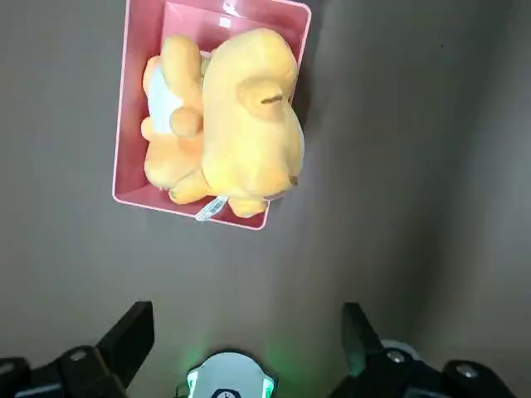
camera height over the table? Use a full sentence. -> The lens's height over the table is 22.5 inches.
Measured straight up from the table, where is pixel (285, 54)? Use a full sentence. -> Measured up from the table, pixel (285, 54) is at 5.2 inches.
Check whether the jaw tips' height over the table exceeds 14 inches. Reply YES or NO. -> YES.
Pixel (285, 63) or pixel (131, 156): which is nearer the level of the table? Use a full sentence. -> Of pixel (285, 63) and pixel (131, 156), pixel (131, 156) is lower.
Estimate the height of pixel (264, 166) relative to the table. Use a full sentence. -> Relative to the table, the height of pixel (264, 166) is 9.1 inches.
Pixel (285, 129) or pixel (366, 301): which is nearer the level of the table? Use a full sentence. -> Of pixel (285, 129) and pixel (366, 301), pixel (366, 301) is lower.
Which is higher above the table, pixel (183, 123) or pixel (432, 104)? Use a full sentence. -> The one that's higher is pixel (183, 123).
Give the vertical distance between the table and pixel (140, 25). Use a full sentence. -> Relative to the table, the height of pixel (140, 25) is 2.7 inches.
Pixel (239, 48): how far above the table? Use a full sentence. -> Measured up from the table, pixel (239, 48) is at 5.6 inches.
